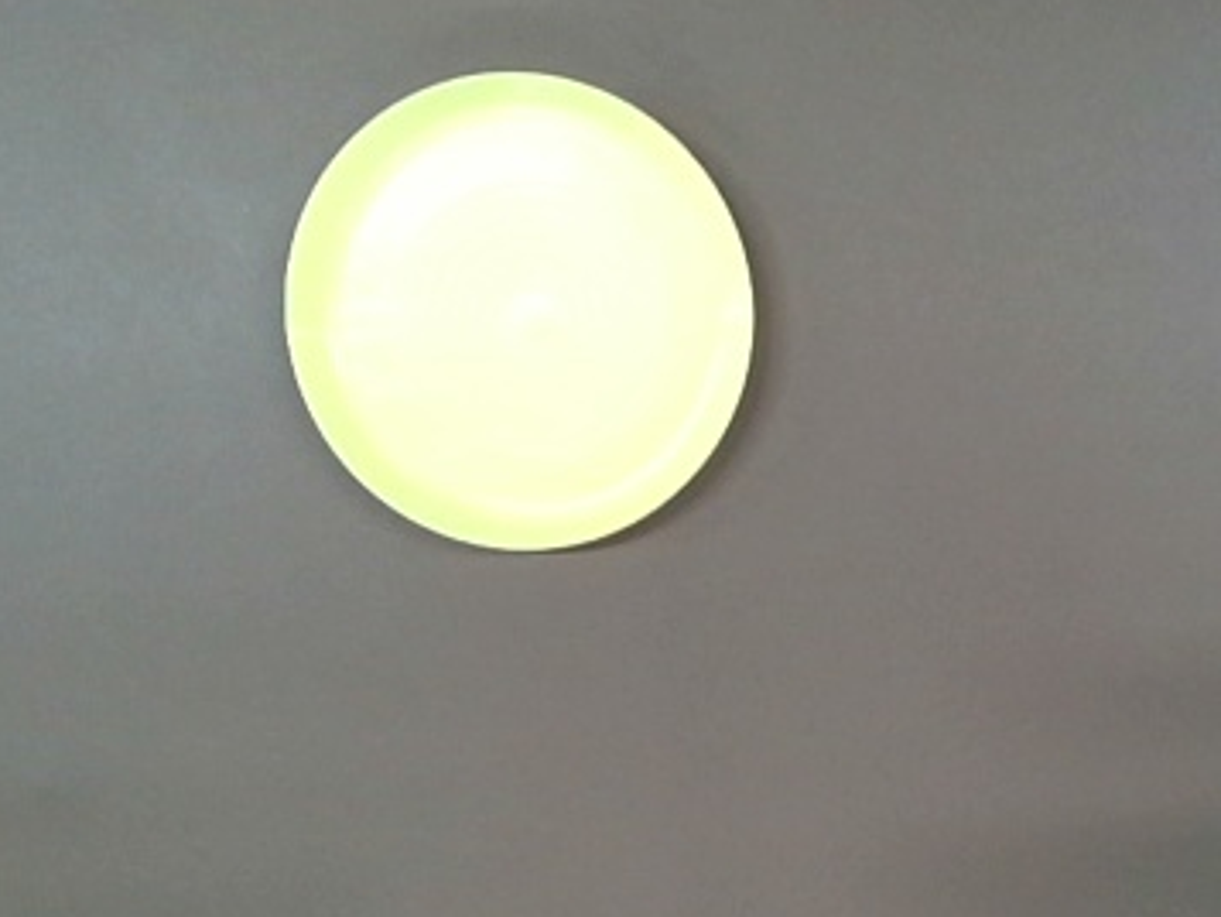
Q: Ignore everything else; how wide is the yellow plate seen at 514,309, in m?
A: about 0.184m
